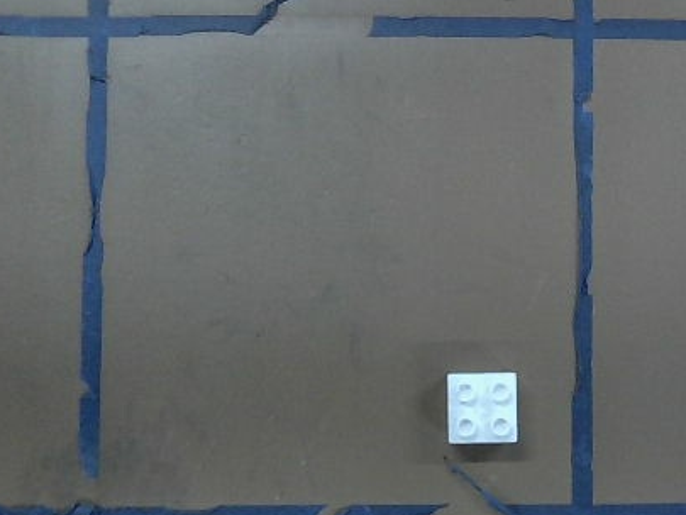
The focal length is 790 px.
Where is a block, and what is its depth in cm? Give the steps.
Position in the image: (481, 400)
Opposite edges: (482, 373), (482, 443)
Apparent size = 443 - 373 = 70 px
Real size ~ 3.1 cm
Depth = focal length * real size / apparent size = 790 * 3.1 / 70 = 35.0 cm
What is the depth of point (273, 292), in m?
0.381
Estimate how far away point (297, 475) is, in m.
0.378
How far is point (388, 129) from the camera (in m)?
0.384
